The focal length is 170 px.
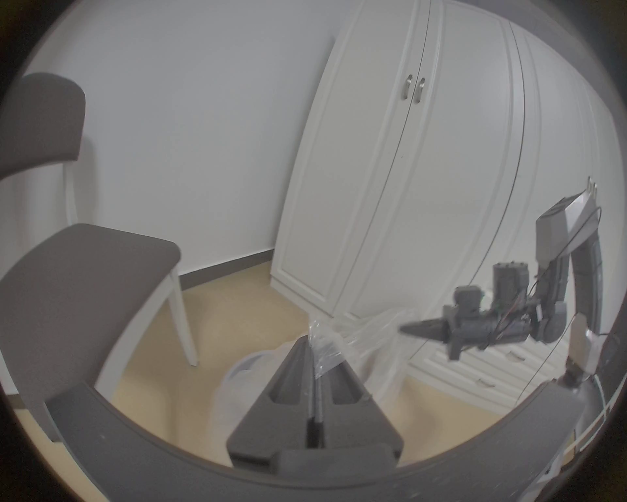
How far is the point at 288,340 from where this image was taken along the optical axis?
658mm

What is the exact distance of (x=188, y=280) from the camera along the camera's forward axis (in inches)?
27.61

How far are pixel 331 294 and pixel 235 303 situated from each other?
1.495ft

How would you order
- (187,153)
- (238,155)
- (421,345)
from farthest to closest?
(238,155) → (421,345) → (187,153)

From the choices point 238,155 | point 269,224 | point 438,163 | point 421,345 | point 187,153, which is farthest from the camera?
point 269,224

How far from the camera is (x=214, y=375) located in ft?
1.401

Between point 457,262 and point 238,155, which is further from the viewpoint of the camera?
point 238,155

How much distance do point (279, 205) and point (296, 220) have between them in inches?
13.84

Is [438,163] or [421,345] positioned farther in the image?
[421,345]

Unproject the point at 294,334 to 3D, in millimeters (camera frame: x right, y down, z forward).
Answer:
(-84, 366, 694)

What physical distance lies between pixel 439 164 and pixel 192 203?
2.976ft

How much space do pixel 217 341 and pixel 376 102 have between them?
106.3 centimetres

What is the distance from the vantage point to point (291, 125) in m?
0.787

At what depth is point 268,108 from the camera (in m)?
0.630

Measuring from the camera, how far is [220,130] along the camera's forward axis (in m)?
0.527

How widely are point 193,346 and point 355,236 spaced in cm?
65.7

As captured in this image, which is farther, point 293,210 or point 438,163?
point 293,210

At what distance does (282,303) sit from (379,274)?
0.517 meters

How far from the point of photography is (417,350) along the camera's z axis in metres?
0.560

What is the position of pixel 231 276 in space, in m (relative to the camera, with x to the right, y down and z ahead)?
(-0.474, 0.147, 0.916)

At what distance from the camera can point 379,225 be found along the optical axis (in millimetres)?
562

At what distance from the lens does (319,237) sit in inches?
27.56

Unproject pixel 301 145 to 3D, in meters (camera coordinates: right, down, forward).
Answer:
(-0.049, -0.453, 0.652)
